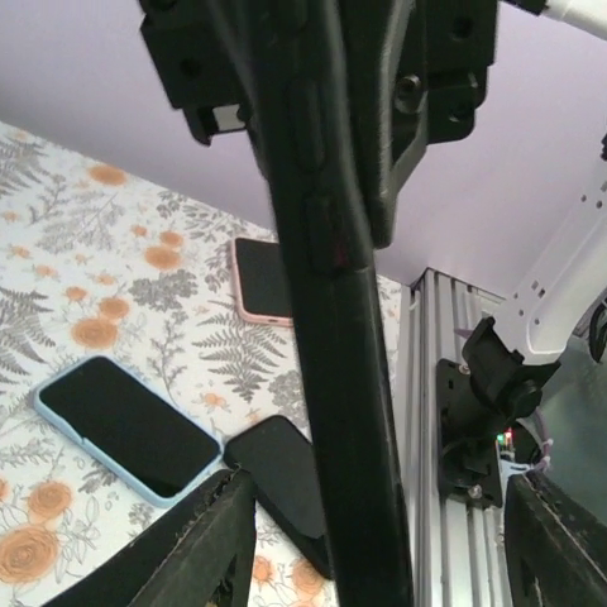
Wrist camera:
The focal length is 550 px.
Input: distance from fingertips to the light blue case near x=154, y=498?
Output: about 38.8 cm
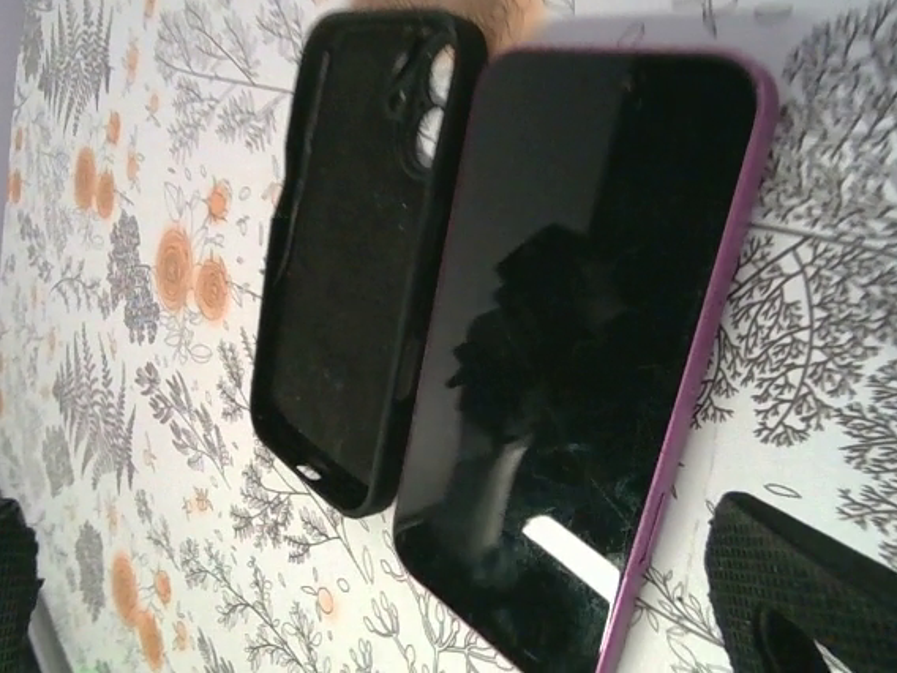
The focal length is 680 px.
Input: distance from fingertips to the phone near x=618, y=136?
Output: about 9.9 cm
